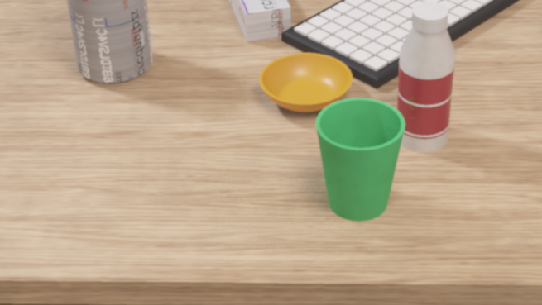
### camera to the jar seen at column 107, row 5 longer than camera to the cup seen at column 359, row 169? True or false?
true

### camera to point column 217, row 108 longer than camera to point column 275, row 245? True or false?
true

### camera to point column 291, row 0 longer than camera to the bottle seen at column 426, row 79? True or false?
true

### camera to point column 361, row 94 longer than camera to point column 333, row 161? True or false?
true

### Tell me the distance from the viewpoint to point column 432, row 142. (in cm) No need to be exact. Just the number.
99

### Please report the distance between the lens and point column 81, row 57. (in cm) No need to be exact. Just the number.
108

